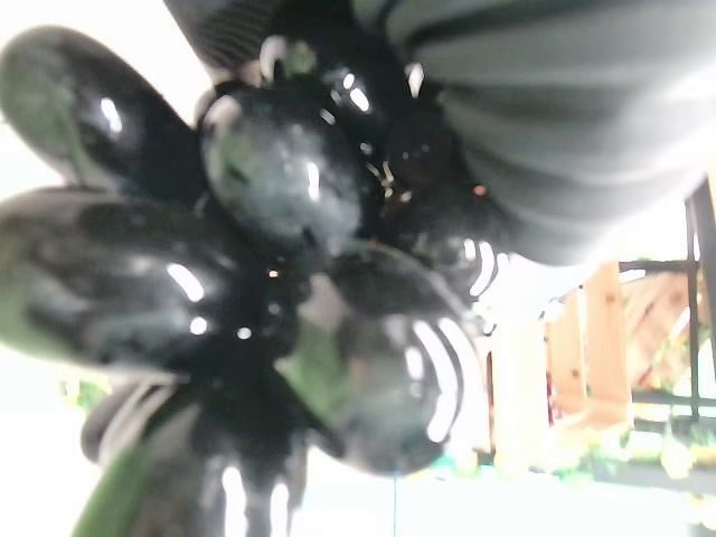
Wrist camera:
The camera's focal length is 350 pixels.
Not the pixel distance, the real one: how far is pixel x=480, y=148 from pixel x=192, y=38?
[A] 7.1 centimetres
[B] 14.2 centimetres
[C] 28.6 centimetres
[A] 7.1 centimetres
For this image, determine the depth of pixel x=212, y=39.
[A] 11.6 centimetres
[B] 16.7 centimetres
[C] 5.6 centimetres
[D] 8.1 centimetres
[D] 8.1 centimetres
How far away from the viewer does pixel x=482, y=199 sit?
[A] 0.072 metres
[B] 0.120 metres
[A] 0.072 metres
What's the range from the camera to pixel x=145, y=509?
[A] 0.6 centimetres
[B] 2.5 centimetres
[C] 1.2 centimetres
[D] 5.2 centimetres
[D] 5.2 centimetres
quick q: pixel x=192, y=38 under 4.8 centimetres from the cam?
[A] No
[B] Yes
[A] No
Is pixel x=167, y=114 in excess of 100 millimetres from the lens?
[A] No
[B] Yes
[A] No
